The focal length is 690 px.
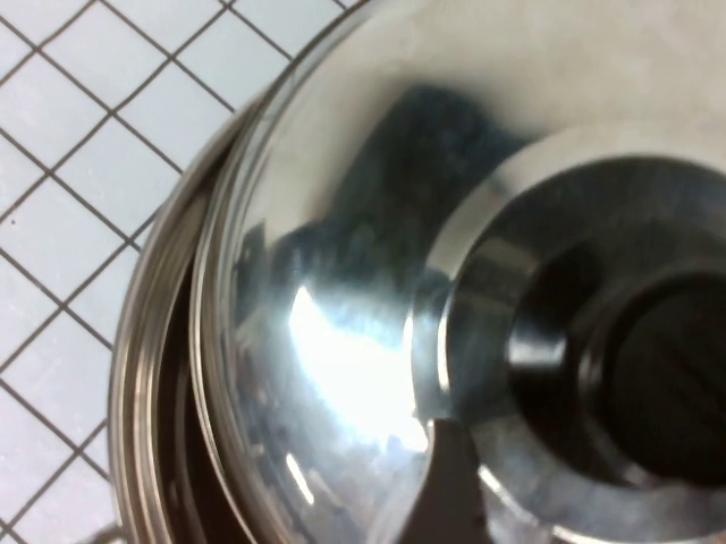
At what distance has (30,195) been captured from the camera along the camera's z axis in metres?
0.313

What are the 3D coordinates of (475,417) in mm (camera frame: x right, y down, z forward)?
(22, 25, 133)

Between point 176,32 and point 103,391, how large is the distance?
6.91 inches

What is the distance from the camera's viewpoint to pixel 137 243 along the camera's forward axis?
31.3cm

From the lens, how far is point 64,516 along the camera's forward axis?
284 mm

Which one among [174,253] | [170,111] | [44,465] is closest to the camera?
[174,253]

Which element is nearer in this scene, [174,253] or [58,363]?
[174,253]

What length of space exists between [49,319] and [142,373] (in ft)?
0.500

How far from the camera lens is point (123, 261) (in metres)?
0.311

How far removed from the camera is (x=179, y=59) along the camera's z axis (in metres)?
0.335

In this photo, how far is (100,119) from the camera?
0.325 m

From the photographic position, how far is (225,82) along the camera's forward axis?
33.5cm

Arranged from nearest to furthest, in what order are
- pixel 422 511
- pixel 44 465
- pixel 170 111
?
pixel 422 511 → pixel 44 465 → pixel 170 111

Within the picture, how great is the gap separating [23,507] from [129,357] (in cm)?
15.3

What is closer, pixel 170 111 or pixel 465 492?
pixel 465 492

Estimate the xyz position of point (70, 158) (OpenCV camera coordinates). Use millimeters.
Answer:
(-133, -59, 319)

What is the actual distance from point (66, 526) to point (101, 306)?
0.302 ft

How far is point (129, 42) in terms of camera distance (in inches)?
13.18

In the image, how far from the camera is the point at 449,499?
0.289 ft

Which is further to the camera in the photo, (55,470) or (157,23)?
(157,23)

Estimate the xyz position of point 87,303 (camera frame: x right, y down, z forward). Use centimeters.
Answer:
(-12.0, 0.7, 30.5)

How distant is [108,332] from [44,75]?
0.128m

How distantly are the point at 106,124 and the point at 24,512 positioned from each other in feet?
0.573
